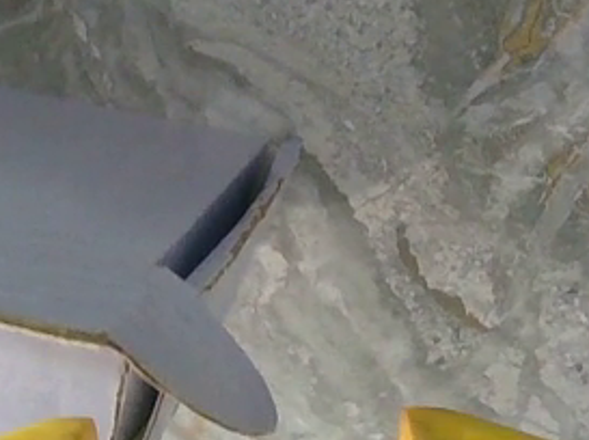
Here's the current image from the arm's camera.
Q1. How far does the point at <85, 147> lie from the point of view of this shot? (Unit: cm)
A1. Approximately 19.9cm

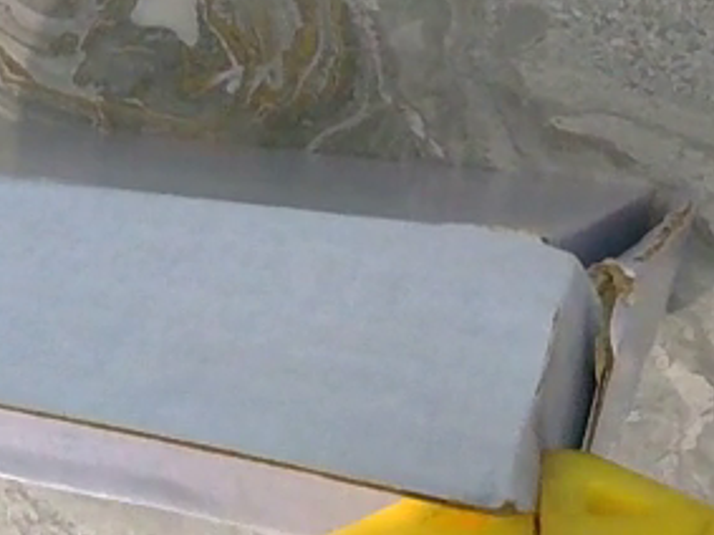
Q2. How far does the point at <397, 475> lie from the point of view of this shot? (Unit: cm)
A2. Approximately 8.4cm

